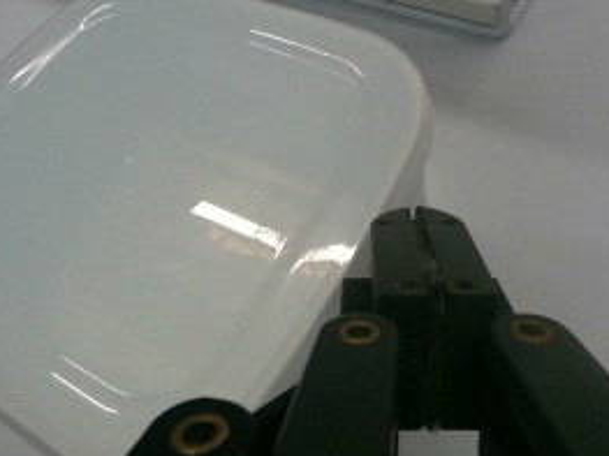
* **the point at (323, 413) range from camera:** 5.7 cm
* **camera-to-point at (524, 278) distance:** 15.1 cm
* **the point at (503, 454) depth estimate:** 6.6 cm
